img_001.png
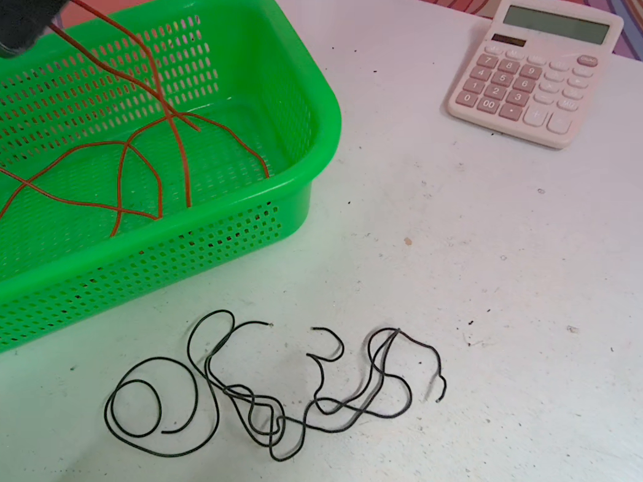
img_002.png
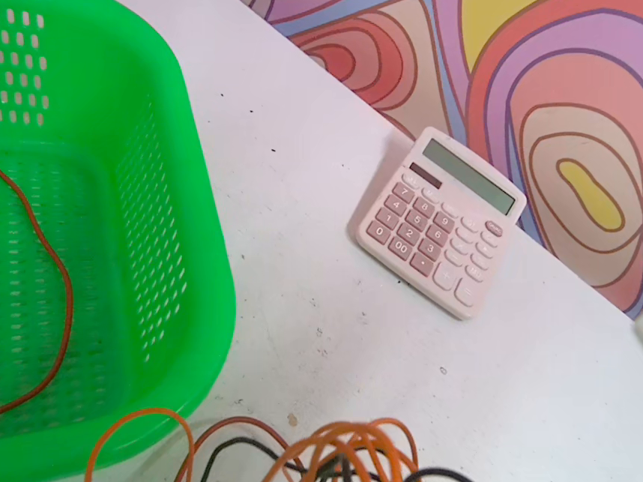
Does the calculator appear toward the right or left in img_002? Right
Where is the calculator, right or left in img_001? Right
